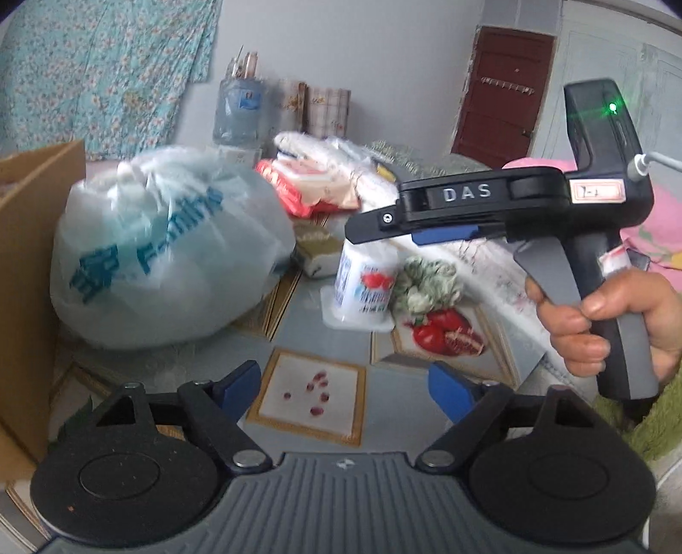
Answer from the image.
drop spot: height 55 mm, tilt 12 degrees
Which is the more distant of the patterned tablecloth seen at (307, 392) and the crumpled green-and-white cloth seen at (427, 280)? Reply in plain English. My answer is the crumpled green-and-white cloth.
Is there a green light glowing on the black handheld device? Yes, it's glowing green.
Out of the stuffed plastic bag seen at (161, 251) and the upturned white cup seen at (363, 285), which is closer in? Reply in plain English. The stuffed plastic bag, by the look of it.
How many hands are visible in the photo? One hand is visible.
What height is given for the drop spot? The height given for the drop spot is 55 mm.
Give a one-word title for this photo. Clutter
